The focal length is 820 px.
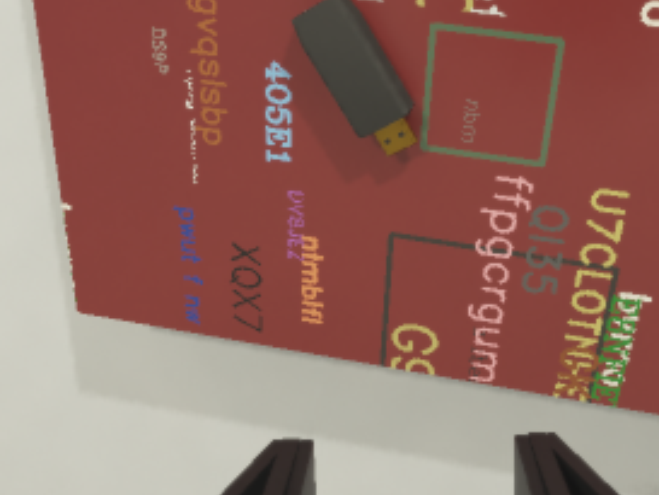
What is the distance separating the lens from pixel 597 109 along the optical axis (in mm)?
170

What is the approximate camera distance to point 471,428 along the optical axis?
25.1cm

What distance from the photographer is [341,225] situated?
0.201 m

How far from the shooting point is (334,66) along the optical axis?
174 mm

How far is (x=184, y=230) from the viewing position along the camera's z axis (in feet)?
0.705

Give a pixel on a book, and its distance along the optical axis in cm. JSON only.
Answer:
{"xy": [549, 56], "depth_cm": 16.7}

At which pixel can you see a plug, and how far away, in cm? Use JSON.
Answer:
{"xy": [356, 71], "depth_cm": 17.3}

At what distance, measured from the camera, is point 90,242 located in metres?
0.225

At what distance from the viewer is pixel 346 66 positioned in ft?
0.568

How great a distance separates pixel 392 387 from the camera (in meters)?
0.252
